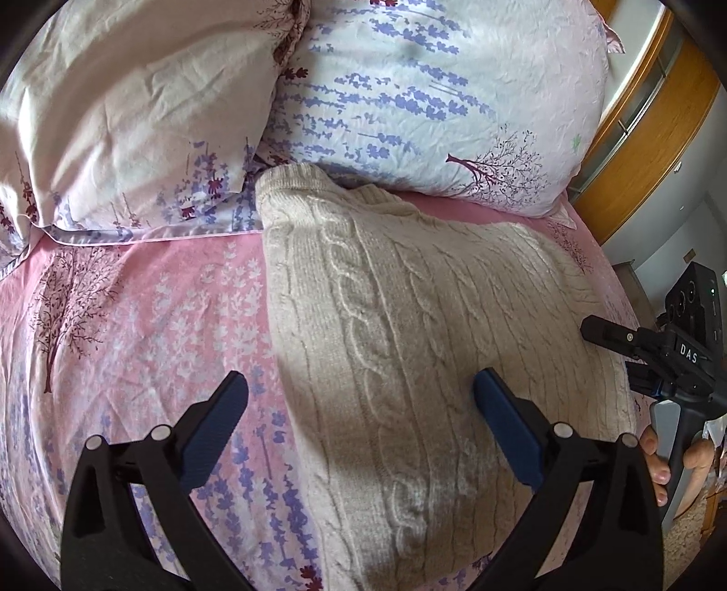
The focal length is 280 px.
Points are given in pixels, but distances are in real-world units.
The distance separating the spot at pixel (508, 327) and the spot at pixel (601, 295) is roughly 30.9 centimeters.
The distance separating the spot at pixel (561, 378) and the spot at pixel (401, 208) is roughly 15.5 centimeters.
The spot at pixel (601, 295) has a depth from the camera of 28.6 centimeters.
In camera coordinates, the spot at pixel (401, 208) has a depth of 19.3 centimeters.
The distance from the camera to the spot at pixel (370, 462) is 8.0 centimeters.
